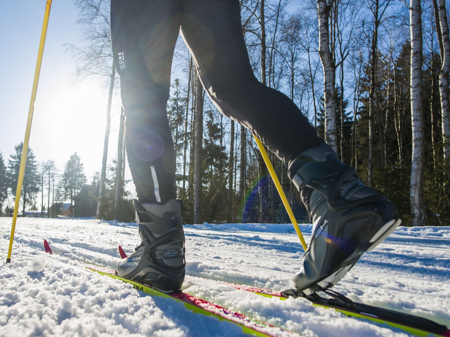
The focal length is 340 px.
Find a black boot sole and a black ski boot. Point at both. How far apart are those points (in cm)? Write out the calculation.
Black boot sole: pixel (352, 258), depth ≈ 68.6 cm
Black ski boot: pixel (337, 218), depth ≈ 69.0 cm
Offset across the image ≈ 8.5 cm
Depth offset = 69.0 - 68.6 = 0.4 cm
Distance = √(offset across the image² + depth offset²) = √(8.5² + 0.4²) = 8.5 cm
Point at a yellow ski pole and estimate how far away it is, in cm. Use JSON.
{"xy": [279, 190], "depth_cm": 99.1}
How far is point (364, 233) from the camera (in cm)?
67.8
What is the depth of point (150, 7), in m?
0.844
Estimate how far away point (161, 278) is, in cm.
79.0
